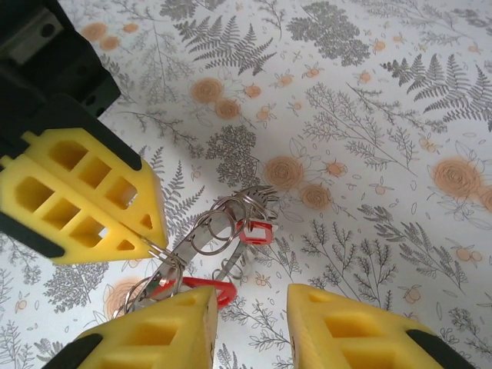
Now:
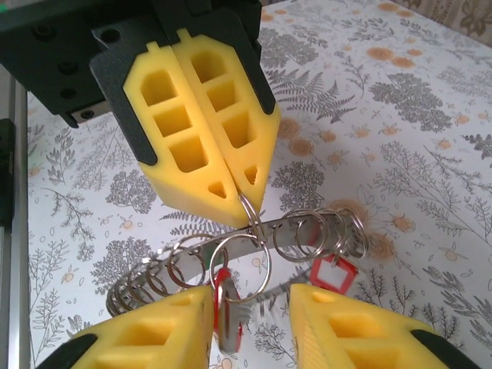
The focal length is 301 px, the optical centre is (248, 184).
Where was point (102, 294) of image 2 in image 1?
[62, 311]
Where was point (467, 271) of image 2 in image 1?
[394, 201]
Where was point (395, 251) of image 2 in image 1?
[332, 198]
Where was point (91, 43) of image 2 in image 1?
moved
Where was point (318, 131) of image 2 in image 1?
[242, 87]
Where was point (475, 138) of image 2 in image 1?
[392, 65]
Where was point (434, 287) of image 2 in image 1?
[368, 223]
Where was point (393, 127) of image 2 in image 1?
[315, 68]
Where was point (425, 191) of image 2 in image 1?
[352, 131]
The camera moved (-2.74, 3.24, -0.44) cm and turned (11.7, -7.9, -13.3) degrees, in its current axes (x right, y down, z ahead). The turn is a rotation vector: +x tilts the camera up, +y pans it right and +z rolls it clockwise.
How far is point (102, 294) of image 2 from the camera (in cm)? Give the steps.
Match in image 1: (62, 311)
Lens distortion: small
With the camera's turn undone = (62, 311) rotated by (-11.7, 7.9, 13.3) degrees = (70, 332)
Shift in y = 332 - 294 = 38 px
Pixels from centre = 332 - 184 = 148 px
Depth = (focal length * move down - pixels from centre * move ahead) / shift = (301 * 3.24 - 148 * (-0.44)) / 38 = (975.24 - (-65.12)) / 38 = 1040.36 / 38 = 27.4 cm
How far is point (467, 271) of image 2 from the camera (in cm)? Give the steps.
Match in image 1: (394, 201)
Lens distortion: small
With the camera's turn undone = (394, 201) rotated by (-11.7, 7.9, 13.3) degrees = (441, 311)
Shift in y = 311 - 271 = 40 px
Pixels from centre = 311 - 184 = 127 px
Depth = (focal length * move down - pixels from centre * move ahead) / shift = (301 * 3.24 - 127 * (-0.44)) / 40 = (975.24 - (-55.88)) / 40 = 1031.12 / 40 = 25.8 cm
